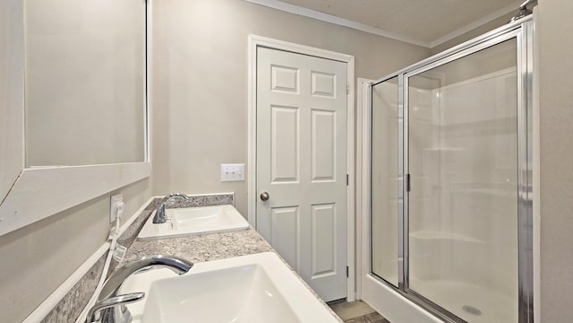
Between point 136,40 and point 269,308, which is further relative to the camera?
point 136,40

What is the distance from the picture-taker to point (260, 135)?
5.64 ft

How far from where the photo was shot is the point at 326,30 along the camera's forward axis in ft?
6.33

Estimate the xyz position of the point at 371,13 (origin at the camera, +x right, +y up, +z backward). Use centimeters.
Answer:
(69, 120, -188)

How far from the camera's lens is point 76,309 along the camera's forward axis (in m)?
0.41

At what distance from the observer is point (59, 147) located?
396 mm

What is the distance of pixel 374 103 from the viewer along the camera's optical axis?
2035mm

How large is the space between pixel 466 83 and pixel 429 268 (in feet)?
4.94

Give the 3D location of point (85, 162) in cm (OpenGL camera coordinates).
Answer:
(-42, 0, -48)

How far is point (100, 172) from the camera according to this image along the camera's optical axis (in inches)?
19.6

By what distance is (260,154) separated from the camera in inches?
67.7

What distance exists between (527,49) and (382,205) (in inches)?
52.4

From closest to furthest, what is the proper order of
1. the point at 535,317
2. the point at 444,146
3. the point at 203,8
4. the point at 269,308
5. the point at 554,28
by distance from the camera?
the point at 269,308 → the point at 554,28 → the point at 535,317 → the point at 203,8 → the point at 444,146

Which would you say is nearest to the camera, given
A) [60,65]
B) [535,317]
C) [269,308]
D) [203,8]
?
[60,65]

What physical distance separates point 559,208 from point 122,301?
4.38 feet

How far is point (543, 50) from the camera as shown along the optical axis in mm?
880

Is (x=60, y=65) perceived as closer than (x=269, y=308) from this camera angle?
Yes

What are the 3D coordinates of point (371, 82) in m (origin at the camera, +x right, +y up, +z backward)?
(0.75, 0.69, -2.03)

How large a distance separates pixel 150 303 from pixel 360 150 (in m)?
1.83

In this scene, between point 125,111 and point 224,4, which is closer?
point 125,111

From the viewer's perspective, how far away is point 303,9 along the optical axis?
6.03ft

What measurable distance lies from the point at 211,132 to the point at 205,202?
485 millimetres

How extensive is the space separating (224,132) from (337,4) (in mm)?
1314
